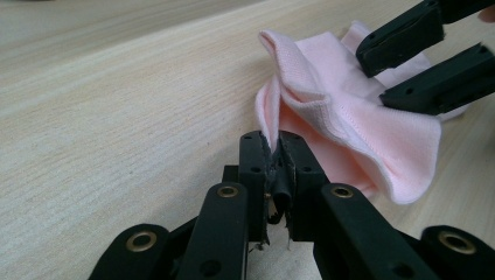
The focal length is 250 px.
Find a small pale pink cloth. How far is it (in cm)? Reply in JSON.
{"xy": [313, 109], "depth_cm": 10.0}
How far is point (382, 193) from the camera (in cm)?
10.9
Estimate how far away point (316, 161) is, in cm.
7.9
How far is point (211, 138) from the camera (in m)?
0.120
